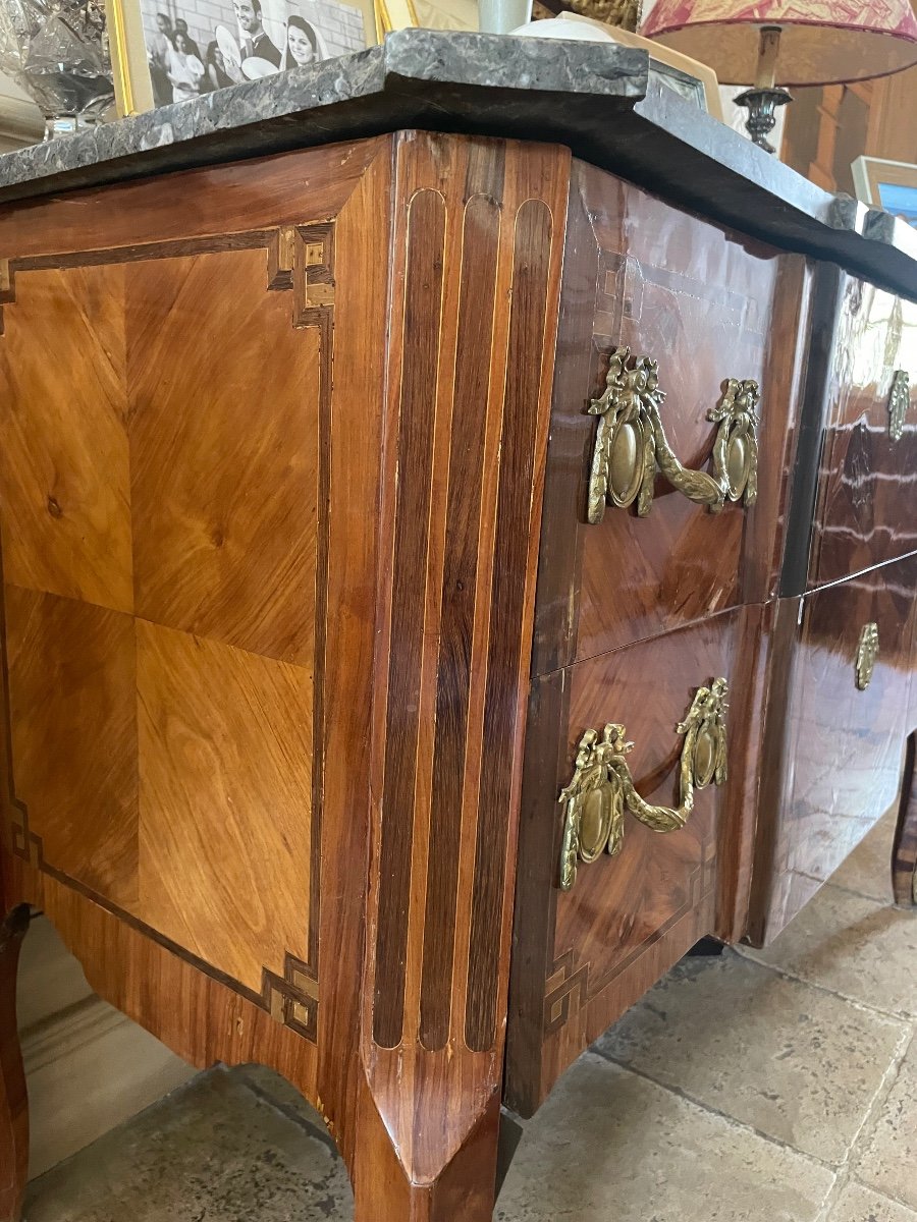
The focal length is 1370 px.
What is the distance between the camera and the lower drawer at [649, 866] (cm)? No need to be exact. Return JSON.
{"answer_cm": 88}
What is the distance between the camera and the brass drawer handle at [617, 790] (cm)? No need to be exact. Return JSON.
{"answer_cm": 81}
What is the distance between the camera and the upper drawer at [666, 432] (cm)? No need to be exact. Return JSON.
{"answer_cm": 80}
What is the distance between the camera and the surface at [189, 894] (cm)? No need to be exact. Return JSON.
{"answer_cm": 84}
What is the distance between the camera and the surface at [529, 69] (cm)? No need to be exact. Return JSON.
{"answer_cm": 62}
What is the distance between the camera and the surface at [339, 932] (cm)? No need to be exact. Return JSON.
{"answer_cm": 75}
